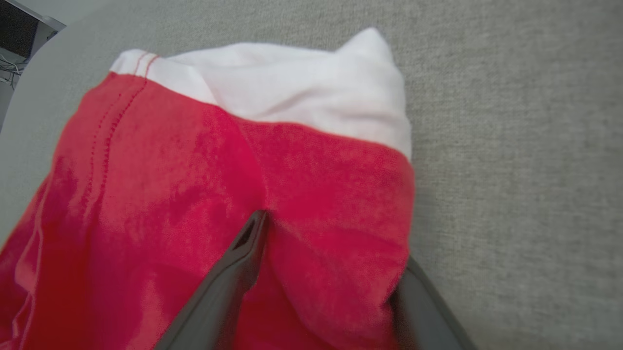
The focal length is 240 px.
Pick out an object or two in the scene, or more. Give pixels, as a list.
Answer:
- red garment (170,170)

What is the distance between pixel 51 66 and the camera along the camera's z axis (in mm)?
264

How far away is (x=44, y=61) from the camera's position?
0.284 meters

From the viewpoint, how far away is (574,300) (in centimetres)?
5.9
